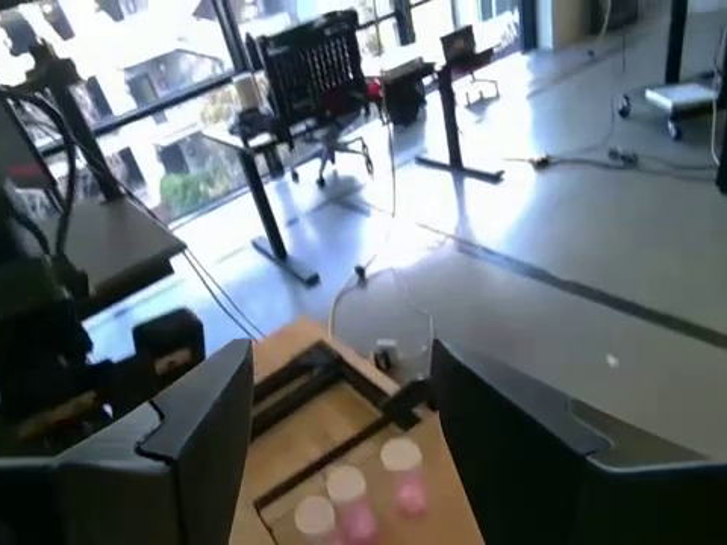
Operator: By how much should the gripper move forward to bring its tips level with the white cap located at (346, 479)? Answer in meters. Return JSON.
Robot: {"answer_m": 0.171}
